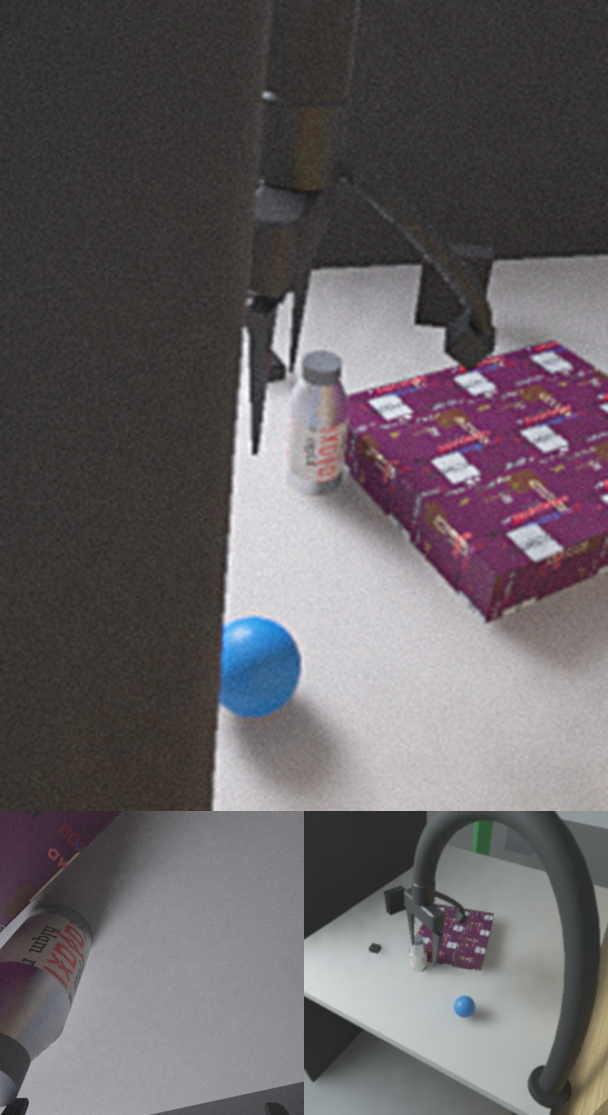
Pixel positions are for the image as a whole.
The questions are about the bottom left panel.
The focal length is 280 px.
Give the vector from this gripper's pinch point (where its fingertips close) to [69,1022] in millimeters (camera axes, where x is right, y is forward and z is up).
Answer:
(-68, 121, 7)

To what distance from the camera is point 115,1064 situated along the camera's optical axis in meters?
0.269

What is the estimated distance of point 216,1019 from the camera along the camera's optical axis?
0.235 meters

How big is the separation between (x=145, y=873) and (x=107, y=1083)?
21.7 centimetres

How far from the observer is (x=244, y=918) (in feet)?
0.603

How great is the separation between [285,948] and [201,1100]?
0.195 metres

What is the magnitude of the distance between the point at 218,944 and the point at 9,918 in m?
0.131

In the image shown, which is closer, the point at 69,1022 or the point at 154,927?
the point at 154,927

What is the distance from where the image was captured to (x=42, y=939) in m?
0.140

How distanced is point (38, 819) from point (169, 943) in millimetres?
111

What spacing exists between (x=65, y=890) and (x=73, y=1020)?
0.374 ft

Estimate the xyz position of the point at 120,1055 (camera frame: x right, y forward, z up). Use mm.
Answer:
(-29, 261, -86)

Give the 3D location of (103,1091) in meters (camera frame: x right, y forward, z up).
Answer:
(-0.051, 0.295, -0.137)

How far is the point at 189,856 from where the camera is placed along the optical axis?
162 mm

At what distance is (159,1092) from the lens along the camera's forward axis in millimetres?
295

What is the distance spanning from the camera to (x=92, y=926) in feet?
0.611

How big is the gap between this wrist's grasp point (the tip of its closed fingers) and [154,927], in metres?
0.108

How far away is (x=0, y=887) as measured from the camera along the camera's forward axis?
0.124 meters

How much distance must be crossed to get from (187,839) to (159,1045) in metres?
0.174

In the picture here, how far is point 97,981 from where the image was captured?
8.35 inches

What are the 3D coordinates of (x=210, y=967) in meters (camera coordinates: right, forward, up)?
(0.042, 0.206, -0.003)
